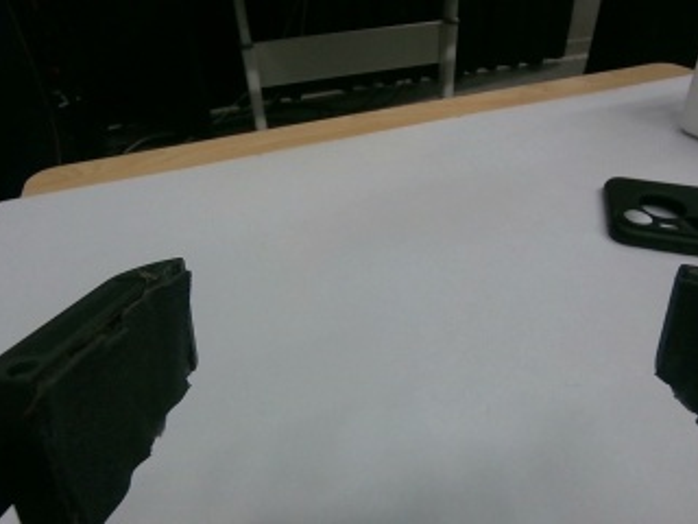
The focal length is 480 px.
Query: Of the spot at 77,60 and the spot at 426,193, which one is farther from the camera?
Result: spot at 77,60
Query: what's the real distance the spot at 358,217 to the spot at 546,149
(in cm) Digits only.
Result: 19.0
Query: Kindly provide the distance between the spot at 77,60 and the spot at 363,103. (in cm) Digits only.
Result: 112.2
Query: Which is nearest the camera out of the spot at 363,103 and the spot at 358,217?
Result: spot at 358,217
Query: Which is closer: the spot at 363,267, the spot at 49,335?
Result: spot at 49,335
